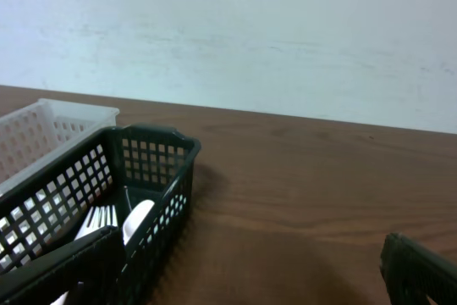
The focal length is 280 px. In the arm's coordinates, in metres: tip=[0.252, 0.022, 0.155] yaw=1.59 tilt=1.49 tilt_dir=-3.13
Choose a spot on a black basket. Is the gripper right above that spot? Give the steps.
Black basket: at (128, 166)
Where the gripper would land: below the picture
Gap right in the picture: about -0.156 m
Gap up in the picture: about 0.230 m
Picture right, in the arm's axes = (cos(yaw), sin(yaw)) = (cos(1.59), sin(1.59)) = (-0.019, 1.000)
Picture up, in the arm's axes = (-sin(yaw), cos(yaw)) = (-1.000, -0.019)
Move = gap right * picture right + gap up * picture up = -0.156 * (-0.019, 1.000) + 0.230 * (-1.000, -0.019) = (-0.227, -0.160) m
New position = tip + move = (0.252, 0.022) + (-0.227, -0.160) = (0.025, -0.138) m
Length of the move = sqrt((-0.227)^2 + (-0.160)^2) = 0.278 m
Lined up (within 0.02 m)? 0.278 >= 0.02, so no
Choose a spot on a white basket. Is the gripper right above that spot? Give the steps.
White basket: at (31, 135)
Where the gripper would land: below the picture
Gap right in the picture: about -0.291 m
Gap up in the picture: about 0.260 m
Picture right, in the arm's axes = (cos(yaw), sin(yaw)) = (cos(1.59), sin(1.59)) = (-0.019, 1.000)
Picture up, in the arm's axes = (-sin(yaw), cos(yaw)) = (-1.000, -0.019)
Move = gap right * picture right + gap up * picture up = -0.291 * (-0.019, 1.000) + 0.260 * (-1.000, -0.019) = (-0.254, -0.296) m
New position = tip + move = (0.252, 0.022) + (-0.254, -0.296) = (-0.002, -0.274) m
Length of the move = sqrt((-0.254)^2 + (-0.296)^2) = 0.390 m
Lined up (within 0.02 m)? 0.390 >= 0.02, so no
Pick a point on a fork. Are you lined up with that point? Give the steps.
Fork: at (101, 219)
Where the gripper would land: below the picture
Gap right in the picture: about -0.162 m
Gap up in the picture: about 0.159 m
Picture right, in the arm's axes = (cos(yaw), sin(yaw)) = (cos(1.59), sin(1.59)) = (-0.019, 1.000)
Picture up, in the arm's axes = (-sin(yaw), cos(yaw)) = (-1.000, -0.019)
Move = gap right * picture right + gap up * picture up = -0.162 * (-0.019, 1.000) + 0.159 * (-1.000, -0.019) = (-0.156, -0.165) m
New position = tip + move = (0.252, 0.022) + (-0.156, -0.165) = (0.096, -0.143) m
Length of the move = sqrt((-0.156)^2 + (-0.165)^2) = 0.227 m
Lined up (within 0.02 m)? 0.227 >= 0.02, so no
